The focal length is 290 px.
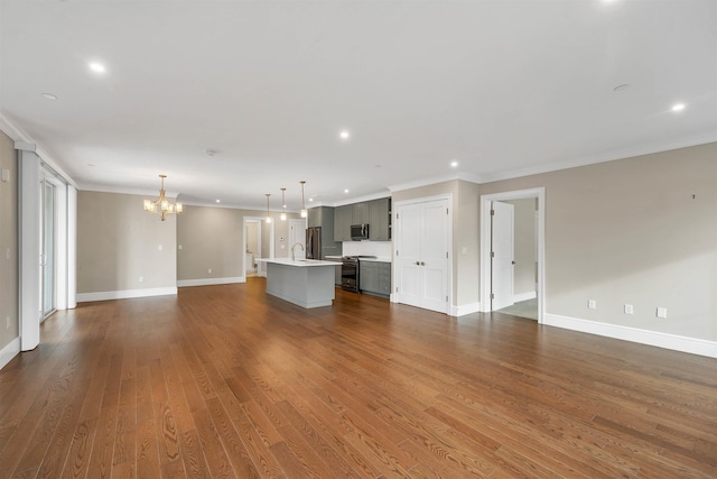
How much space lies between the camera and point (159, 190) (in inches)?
277

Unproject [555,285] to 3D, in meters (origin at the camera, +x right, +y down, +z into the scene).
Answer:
(3.11, 0.73, 4.64)

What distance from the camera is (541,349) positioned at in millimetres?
3678

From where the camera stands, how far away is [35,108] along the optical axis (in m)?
2.78

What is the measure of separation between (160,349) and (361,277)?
4.86 metres

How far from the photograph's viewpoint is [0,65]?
2092mm

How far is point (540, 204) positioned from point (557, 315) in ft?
5.86

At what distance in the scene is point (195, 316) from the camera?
5.17 meters

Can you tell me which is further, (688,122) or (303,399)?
(688,122)

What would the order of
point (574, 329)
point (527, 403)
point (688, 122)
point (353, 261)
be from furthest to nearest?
point (353, 261), point (574, 329), point (688, 122), point (527, 403)

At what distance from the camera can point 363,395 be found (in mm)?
2545

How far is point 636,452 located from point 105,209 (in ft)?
30.1

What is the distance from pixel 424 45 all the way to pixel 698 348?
4673 millimetres

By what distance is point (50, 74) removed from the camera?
7.25 feet

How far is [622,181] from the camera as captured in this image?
4031 millimetres

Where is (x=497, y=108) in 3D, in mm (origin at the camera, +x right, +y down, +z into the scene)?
(1312, -1233, 2760)

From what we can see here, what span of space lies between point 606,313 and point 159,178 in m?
7.93

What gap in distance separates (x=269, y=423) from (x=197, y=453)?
0.47 metres

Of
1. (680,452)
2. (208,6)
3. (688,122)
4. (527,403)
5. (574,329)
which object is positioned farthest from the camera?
(574,329)

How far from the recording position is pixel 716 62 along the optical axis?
207 cm

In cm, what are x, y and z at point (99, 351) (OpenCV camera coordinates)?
(-311, 134, 352)

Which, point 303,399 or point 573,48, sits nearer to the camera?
point 573,48

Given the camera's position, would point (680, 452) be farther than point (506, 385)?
No
